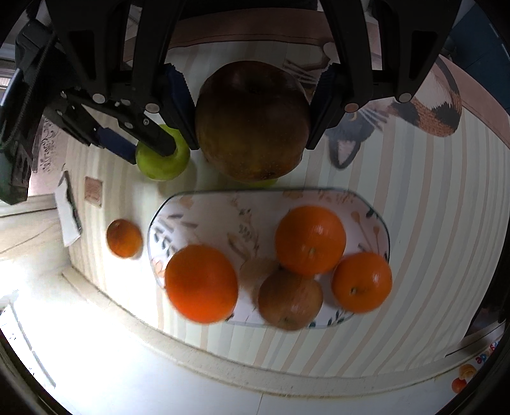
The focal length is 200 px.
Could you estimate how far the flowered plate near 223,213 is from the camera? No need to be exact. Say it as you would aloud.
twenty-one centimetres
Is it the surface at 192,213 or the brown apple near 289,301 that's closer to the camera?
the brown apple near 289,301
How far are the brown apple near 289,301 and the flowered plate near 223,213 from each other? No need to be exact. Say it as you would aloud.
eleven centimetres
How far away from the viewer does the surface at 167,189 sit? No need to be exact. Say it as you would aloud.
twenty-four centimetres
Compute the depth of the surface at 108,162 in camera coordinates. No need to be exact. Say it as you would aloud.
twenty-six centimetres
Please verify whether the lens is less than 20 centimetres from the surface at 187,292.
yes
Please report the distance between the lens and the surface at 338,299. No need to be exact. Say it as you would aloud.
fifteen centimetres
